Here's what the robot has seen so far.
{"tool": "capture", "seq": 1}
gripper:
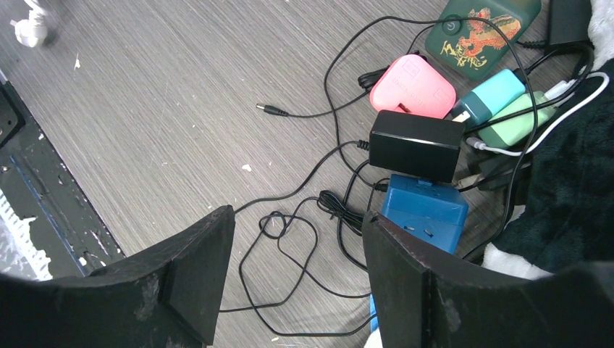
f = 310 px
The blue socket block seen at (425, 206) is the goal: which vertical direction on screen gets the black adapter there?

down

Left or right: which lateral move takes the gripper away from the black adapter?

left

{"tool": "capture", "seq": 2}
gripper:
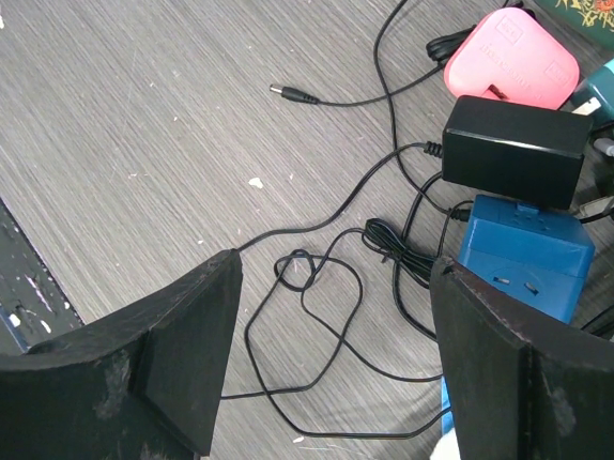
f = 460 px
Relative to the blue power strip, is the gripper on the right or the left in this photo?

left

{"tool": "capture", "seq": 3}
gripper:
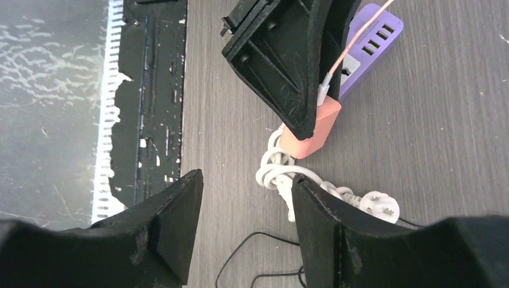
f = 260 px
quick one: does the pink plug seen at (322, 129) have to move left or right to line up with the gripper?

left

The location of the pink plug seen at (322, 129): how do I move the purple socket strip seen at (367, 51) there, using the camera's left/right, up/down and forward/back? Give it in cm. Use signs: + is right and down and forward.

(-7, 9, -7)

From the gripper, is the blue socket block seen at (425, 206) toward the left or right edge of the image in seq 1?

right

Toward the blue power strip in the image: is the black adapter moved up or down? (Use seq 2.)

down

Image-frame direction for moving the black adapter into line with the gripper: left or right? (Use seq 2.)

left

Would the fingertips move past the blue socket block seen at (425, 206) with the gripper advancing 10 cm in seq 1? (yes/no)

Yes.

